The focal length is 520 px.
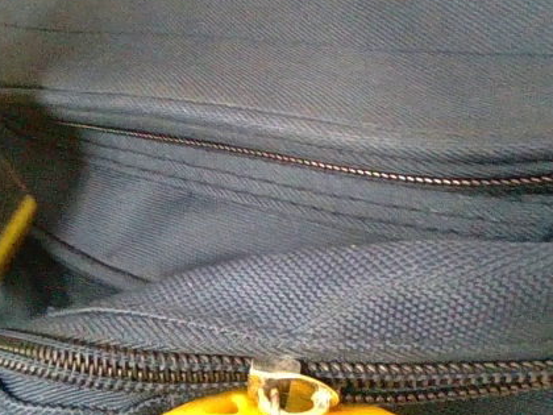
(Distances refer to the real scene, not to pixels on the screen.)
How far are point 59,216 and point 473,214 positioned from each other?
10.0 centimetres

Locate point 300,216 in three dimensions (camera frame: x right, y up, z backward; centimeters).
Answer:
(0.5, -0.2, -11.4)

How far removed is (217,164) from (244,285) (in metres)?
0.04

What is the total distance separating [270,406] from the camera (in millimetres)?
78

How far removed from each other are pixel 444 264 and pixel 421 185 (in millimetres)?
25

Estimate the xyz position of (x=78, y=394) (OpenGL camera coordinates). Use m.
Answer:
(-0.036, -0.034, -0.092)

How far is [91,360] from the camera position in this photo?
0.289 ft

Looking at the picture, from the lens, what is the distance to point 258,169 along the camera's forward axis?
0.11 m

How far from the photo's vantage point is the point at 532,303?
0.08m

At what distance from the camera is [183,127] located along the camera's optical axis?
11.6cm

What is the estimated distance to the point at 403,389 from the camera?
83mm

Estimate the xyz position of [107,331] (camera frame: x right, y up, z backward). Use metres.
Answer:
(-0.030, -0.022, -0.091)

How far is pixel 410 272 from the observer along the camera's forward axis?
8.3cm

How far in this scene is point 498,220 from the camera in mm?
103

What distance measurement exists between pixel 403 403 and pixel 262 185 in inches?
2.10

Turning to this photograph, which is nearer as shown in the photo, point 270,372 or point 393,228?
point 270,372

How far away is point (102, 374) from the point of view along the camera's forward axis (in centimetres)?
8.7

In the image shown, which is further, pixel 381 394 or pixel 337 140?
pixel 337 140

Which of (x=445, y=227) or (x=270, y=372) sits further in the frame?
(x=445, y=227)

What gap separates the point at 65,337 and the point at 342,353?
5.0cm
